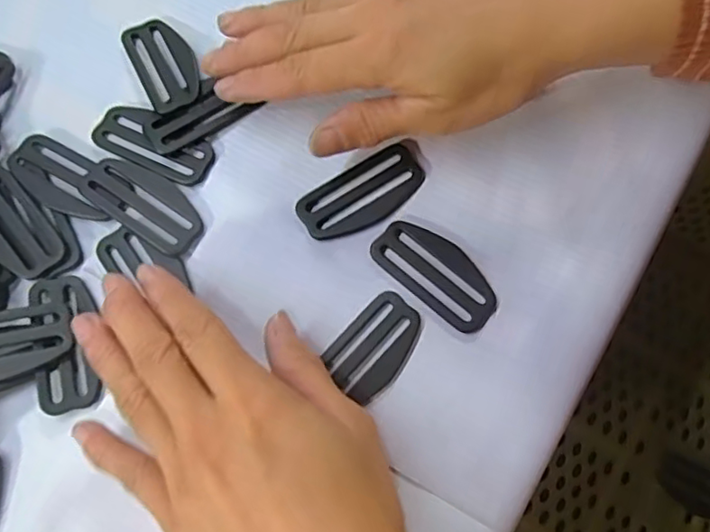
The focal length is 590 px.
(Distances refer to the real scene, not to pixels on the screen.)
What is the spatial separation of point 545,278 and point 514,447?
0.243 ft

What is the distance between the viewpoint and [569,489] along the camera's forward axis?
0.368m

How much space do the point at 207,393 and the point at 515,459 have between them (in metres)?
0.123

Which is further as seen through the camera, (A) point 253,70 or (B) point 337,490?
(A) point 253,70

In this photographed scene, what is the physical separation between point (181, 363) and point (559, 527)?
273 mm

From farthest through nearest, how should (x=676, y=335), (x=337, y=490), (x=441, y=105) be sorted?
(x=676, y=335) > (x=441, y=105) > (x=337, y=490)

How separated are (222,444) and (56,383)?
110mm

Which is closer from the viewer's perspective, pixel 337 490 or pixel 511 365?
pixel 337 490

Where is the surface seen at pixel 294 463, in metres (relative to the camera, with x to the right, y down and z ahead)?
(-0.019, 0.063, 0.188)

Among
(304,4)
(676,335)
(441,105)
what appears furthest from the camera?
(676,335)

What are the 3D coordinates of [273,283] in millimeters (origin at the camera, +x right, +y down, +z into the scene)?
(-36, 8, 268)

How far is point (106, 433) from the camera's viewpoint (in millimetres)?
236

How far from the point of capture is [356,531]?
182 millimetres

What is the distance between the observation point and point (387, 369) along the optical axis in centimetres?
25.0

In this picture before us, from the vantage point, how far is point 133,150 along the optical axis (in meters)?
0.291

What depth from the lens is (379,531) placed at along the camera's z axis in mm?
186

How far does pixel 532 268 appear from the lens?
257 mm

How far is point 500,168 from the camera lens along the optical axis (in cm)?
27.1

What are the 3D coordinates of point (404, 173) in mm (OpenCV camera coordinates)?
(24, -43, 275)

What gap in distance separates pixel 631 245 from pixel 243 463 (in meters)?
0.186

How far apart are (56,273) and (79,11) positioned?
5.61 inches

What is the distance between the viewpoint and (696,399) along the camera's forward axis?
0.387 metres

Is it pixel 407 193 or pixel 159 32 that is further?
pixel 159 32
